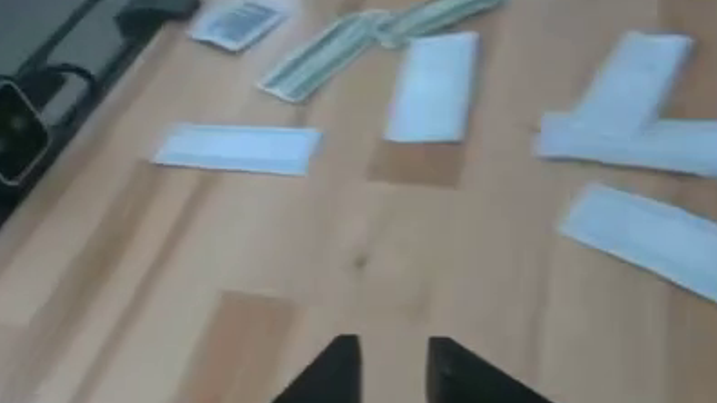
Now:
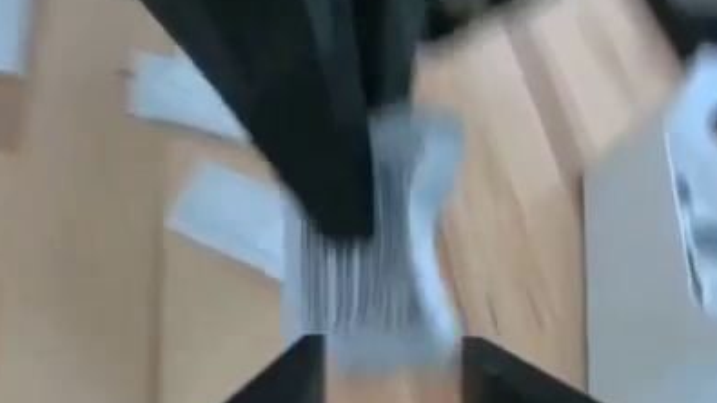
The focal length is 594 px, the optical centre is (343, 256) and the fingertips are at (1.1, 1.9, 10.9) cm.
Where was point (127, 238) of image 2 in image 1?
[527, 238]
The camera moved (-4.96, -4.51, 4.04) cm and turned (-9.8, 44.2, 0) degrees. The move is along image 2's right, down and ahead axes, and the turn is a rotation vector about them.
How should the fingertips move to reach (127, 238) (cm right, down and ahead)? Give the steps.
Match in image 1: (527, 238)
Lens distortion: small
Without the rotation = (527, 238) rotated by (9.8, -44.2, 0) degrees = (38, 124)
Shift in y = 124 − 238 = -114 px
Pixels from centre = 124 − 256 = -132 px
Depth = (focal length × move down − pixels from centre × move ahead) ÷ shift = (594 × (-4.51) − (-132) × 4.04) ÷ (-114) = (-2678.94 − (-533.28)) ÷ (-114) = -2145.66 ÷ (-114) = 18.8 cm
Right of the camera = (x − centre x) × depth ÷ focal length = (127 − 343) × 18.8 ÷ 594 = -6.8 cm
Down from the camera = (y − centre y) × depth ÷ focal length = (238 − 256) × 18.8 ÷ 594 = -0.6 cm
From the fingertips = (right, down, depth) − fingertips = (-6.8, -0.6, 18.8) − (1.1, 1.9, 10.9) = (-7.9, -2.5, 7.9) cm
Between the fingers? no
